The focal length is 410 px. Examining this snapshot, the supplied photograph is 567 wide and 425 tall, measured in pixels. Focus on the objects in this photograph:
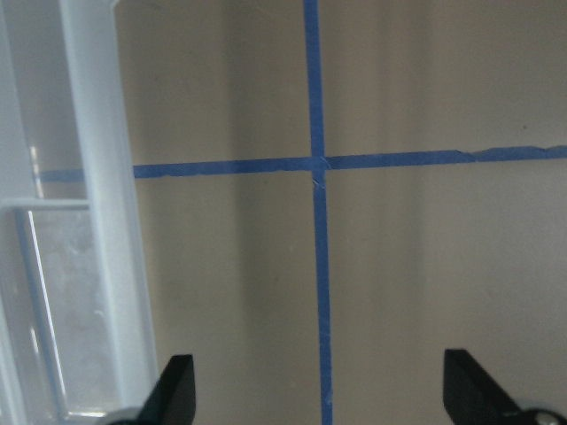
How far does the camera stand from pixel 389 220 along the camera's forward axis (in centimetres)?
31.5

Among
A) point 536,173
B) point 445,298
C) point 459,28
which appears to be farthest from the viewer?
point 445,298

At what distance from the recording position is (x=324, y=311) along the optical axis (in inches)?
13.18

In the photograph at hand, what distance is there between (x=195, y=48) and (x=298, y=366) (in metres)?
0.26

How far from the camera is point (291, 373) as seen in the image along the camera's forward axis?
34.9cm

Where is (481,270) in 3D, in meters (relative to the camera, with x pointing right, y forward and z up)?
(0.153, 0.321, -0.045)

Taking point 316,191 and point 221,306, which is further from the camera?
point 221,306

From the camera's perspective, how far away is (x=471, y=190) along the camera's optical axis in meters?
0.31

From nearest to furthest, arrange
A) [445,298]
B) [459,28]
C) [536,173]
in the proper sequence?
[459,28] < [536,173] < [445,298]

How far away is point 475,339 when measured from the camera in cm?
33.5

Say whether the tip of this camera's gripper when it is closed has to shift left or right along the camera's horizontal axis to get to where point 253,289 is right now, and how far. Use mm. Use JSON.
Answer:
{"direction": "left", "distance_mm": 37}

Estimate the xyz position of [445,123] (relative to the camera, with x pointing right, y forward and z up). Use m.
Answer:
(0.115, 0.297, 0.064)

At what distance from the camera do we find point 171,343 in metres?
0.35

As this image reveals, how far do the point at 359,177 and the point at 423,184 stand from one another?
0.157ft

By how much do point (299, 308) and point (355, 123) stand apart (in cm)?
15.2

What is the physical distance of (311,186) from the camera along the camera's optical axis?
31.2cm

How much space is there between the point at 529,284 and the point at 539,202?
0.07 meters

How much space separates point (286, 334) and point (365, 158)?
15.6 centimetres

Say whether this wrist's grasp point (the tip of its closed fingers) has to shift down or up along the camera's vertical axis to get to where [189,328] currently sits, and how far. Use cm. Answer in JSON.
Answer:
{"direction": "down", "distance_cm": 3.9}

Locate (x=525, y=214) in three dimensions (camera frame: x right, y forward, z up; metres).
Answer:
(0.181, 0.310, -0.002)

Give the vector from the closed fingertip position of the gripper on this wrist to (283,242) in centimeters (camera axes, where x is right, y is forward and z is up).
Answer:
(-1.4, 16.3, 3.4)

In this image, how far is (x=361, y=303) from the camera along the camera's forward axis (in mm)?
332

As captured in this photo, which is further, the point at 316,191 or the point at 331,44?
the point at 316,191

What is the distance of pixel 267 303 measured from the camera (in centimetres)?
33.5

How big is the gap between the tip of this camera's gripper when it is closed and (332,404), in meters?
0.22

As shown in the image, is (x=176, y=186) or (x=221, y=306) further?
(x=221, y=306)

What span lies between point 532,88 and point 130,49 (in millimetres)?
286
